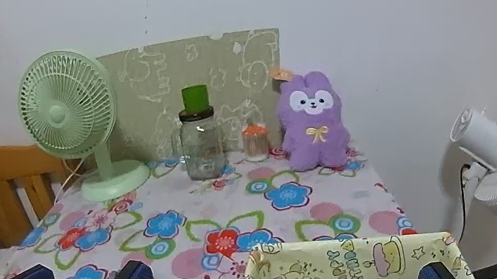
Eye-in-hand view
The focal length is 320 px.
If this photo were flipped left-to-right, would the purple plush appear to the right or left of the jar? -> left
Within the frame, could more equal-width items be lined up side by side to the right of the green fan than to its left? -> yes
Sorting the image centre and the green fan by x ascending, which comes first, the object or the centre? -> the object
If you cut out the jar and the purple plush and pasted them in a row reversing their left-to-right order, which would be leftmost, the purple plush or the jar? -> the purple plush
